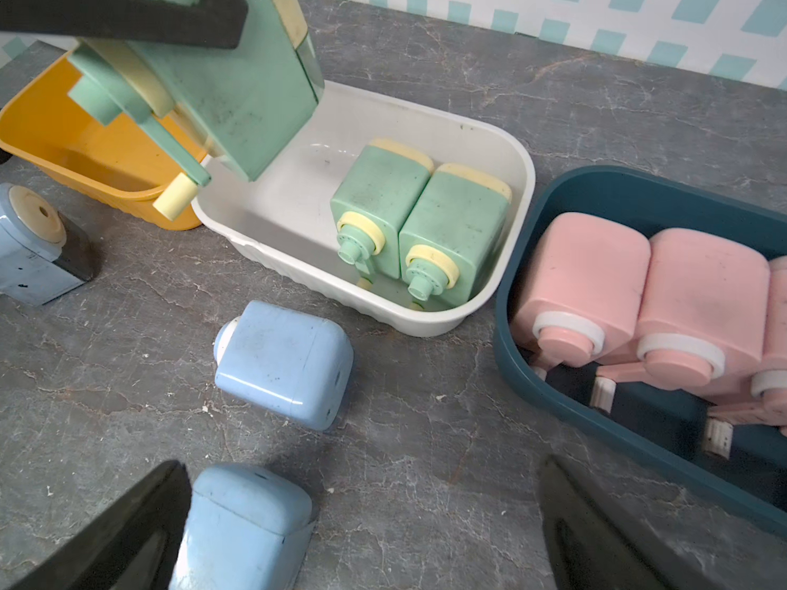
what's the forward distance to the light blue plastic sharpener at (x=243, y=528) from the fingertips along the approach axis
37 mm

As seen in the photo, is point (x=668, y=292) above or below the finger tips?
above

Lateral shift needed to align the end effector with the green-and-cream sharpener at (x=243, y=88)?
left by 49 mm

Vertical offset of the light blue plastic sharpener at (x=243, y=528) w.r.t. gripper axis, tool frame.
down by 79 mm

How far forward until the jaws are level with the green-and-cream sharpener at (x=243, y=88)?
100 mm

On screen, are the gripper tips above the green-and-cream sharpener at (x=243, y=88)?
no

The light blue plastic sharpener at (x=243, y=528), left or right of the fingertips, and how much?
left by 55 mm

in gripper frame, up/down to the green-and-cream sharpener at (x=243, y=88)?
up by 90 mm

